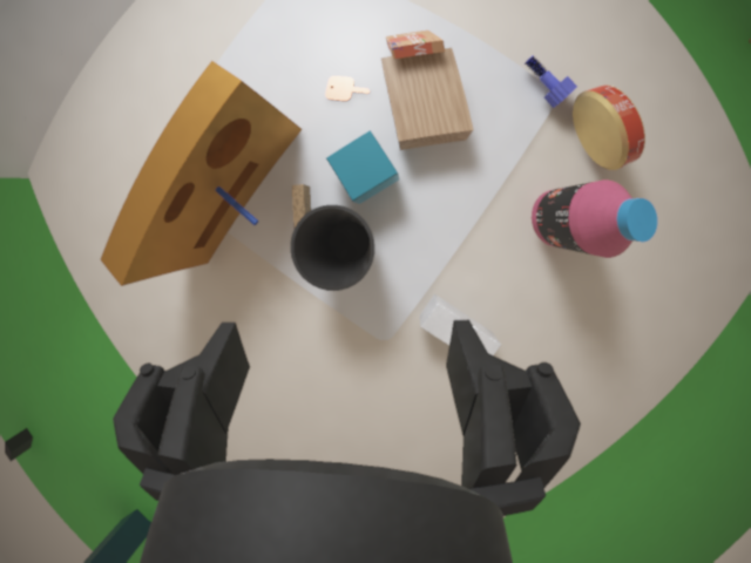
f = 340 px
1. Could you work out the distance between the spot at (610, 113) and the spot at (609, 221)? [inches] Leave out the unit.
4.7
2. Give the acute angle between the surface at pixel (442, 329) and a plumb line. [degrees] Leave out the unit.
90
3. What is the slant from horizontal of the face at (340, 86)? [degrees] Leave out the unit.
0
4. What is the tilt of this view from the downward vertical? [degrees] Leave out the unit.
12
